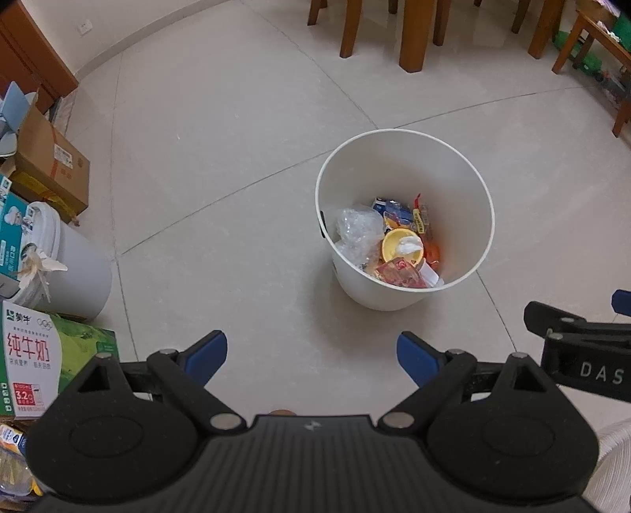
depth gap the surface at (486, 272) vs the surface at (465, 248): 17.8 cm.
excess range of the surface at (129, 55) relative to the surface at (475, 186): 66.8 cm.
the surface at (80, 260) z distance from camera: 51.8 cm.
more distant: the surface at (79, 362) or the surface at (286, 112): The surface at (286, 112).
